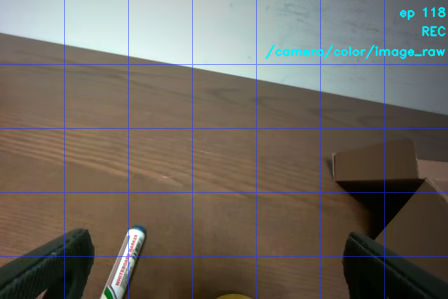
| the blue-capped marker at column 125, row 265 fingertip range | 15.3 cm. |
